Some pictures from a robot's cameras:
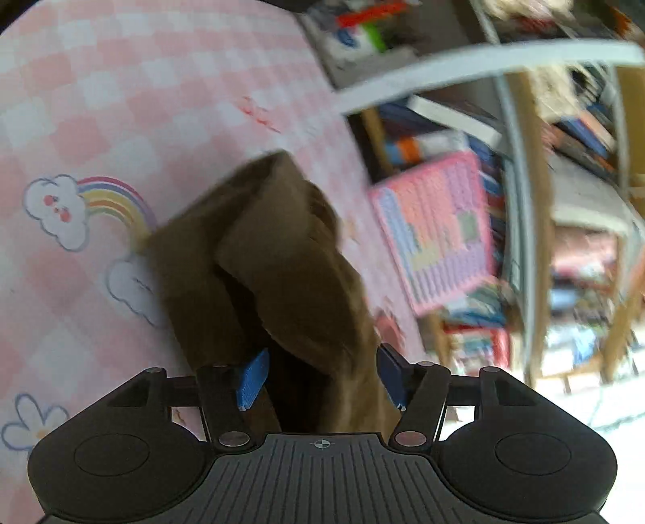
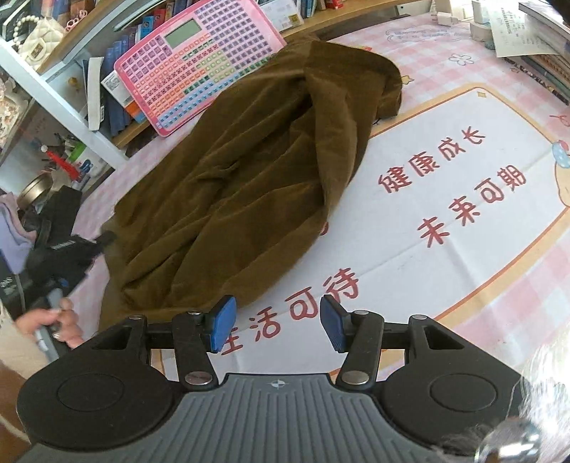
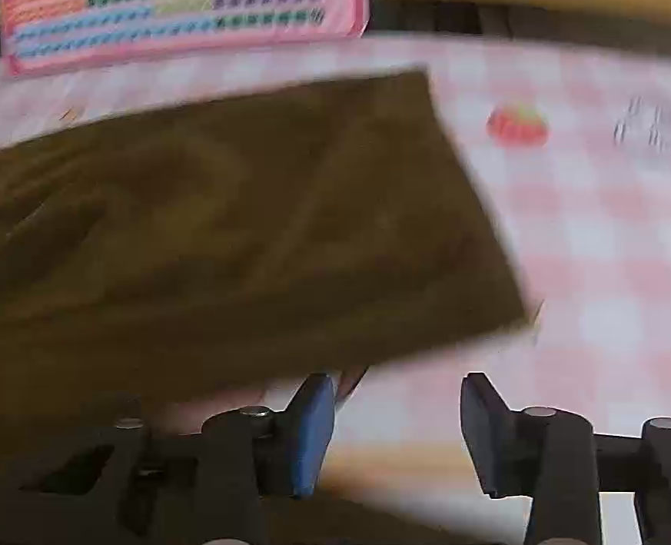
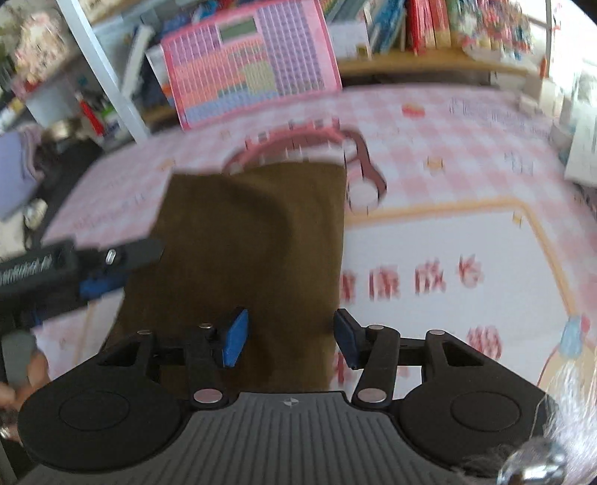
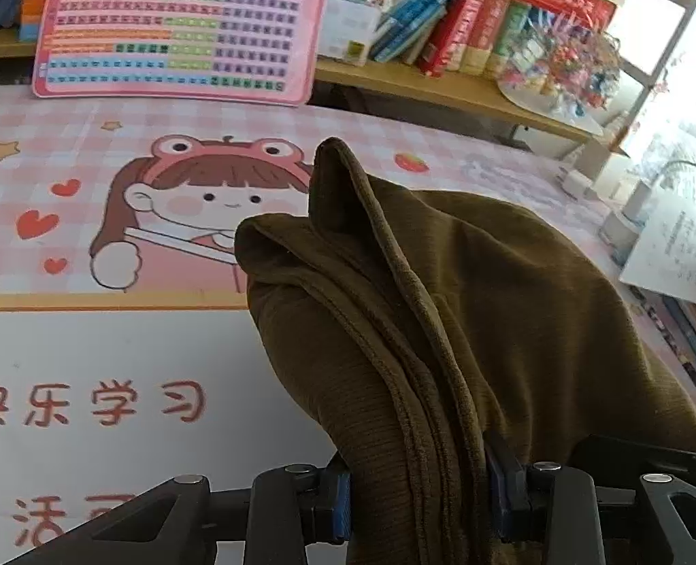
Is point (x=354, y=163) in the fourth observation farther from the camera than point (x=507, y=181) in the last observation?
no
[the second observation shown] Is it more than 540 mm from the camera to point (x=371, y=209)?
no
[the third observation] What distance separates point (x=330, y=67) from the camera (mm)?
374 mm
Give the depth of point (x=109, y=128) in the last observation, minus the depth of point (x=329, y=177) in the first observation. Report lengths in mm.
67 mm
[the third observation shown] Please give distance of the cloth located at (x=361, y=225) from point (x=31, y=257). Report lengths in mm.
166 mm
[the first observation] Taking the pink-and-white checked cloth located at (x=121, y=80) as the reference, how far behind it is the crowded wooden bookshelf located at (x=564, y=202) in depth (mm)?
268 mm
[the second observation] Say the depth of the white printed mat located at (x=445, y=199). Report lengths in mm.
193 mm
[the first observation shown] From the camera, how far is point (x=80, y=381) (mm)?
95 mm
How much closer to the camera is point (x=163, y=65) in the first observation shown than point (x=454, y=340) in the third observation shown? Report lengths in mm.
83 mm
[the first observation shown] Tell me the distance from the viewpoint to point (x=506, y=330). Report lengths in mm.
732 mm
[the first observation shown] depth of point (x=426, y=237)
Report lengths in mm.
533 mm
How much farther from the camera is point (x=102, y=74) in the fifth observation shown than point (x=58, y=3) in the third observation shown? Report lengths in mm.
66 mm
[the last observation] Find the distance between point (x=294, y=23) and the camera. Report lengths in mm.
512 mm
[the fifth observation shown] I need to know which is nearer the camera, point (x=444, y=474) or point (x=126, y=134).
point (x=444, y=474)
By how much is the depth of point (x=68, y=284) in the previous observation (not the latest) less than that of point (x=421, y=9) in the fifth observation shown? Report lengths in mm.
481 mm
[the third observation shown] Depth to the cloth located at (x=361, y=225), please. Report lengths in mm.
265 mm
